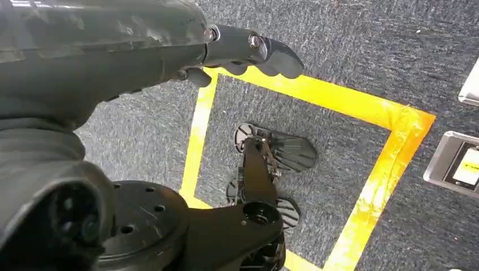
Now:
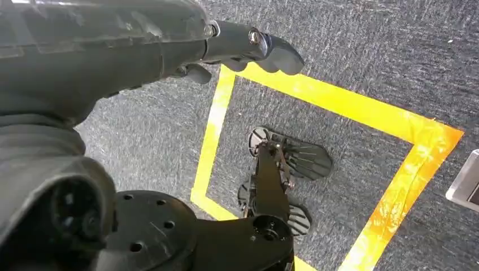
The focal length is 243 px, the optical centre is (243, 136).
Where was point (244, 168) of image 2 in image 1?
[232, 165]
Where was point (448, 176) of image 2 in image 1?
[425, 158]
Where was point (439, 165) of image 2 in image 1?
[415, 149]
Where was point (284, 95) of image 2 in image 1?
[267, 90]
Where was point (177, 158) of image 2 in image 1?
[163, 160]
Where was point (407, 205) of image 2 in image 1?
[389, 189]
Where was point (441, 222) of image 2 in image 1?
[421, 203]
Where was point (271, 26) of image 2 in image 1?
[251, 24]
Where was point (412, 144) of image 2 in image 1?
[390, 131]
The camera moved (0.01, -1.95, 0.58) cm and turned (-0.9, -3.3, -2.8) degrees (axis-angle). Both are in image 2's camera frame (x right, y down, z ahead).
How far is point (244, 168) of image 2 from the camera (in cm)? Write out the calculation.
Match in image 1: (232, 165)
Lens distortion: small
Corrected for the turn = (232, 165) rotated by (0.9, 3.3, 2.8) degrees = (245, 161)
Disparity in y = 161 - 168 = -7 px, too small to triangulate
Depth by eye ≈ 69.8 cm
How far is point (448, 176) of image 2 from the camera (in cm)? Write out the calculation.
Match in image 1: (425, 158)
Lens distortion: small
Corrected for the turn = (425, 158) rotated by (0.9, 3.3, 2.8) degrees = (446, 165)
Disparity in y = 165 - 176 = -11 px
Pixels from centre = 165 - 136 = 29 px
Depth = (focal length × move down - pixels from centre × move ahead) / disparity = (243 × (-1.95) - 29 × 0.58) / (-11) = (-473.85 - 16.82) / (-11) = -490.67 / (-11) = 44.6 cm
